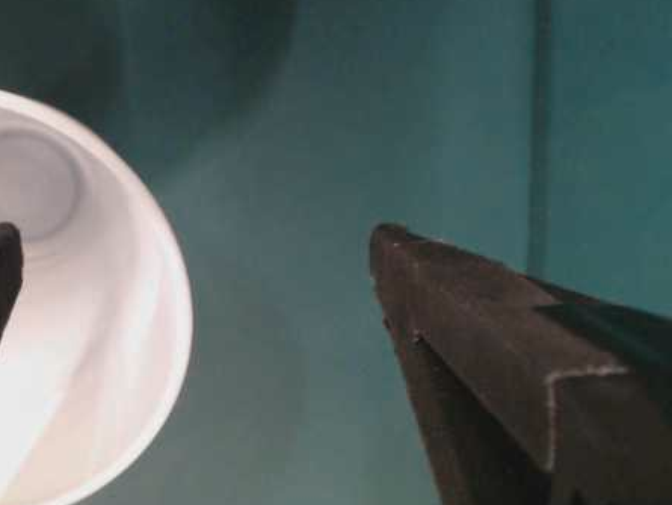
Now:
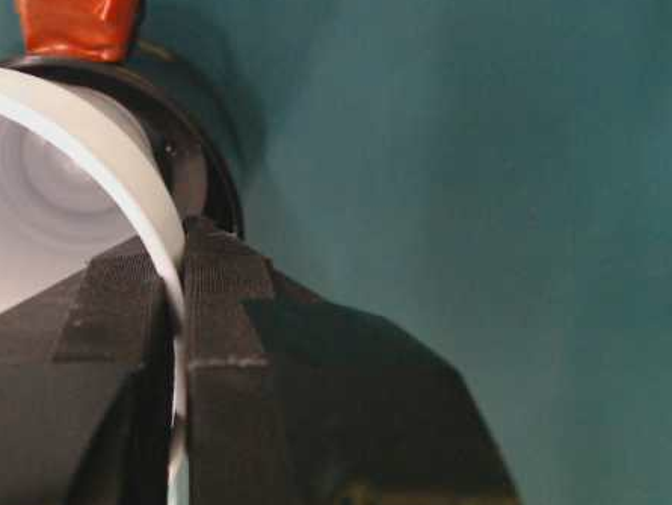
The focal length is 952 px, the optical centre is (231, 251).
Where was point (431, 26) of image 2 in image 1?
out of view
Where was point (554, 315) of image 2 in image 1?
[373, 1]
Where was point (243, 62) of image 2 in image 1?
out of view
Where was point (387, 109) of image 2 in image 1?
out of view
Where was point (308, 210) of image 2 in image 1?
out of view
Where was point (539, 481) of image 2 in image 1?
[377, 216]
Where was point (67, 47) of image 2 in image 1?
out of view
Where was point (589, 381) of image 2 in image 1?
[421, 85]
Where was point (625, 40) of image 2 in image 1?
out of view
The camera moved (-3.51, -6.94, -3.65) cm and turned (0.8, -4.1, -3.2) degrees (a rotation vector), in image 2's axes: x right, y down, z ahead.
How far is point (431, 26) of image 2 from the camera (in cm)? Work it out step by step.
Match in image 1: out of view, so can't triangulate
Depth ~ 22.8 cm
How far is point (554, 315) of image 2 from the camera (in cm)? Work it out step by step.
Match in image 1: (373, 1)
Lens distortion: small
Without the rotation = (373, 1) rotated by (-0.8, 4.1, 3.2) degrees = (456, 22)
Disparity in y = 22 - 315 = -293 px
Pixels from centre = 22 - 251 = -229 px
Depth = (focal length * move down - pixels from centre * move ahead) / disparity = (952 * (-6.94) - (-229) * (-3.65)) / (-293) = (-6606.88 - 835.85) / (-293) = -7442.73 / (-293) = 25.4 cm
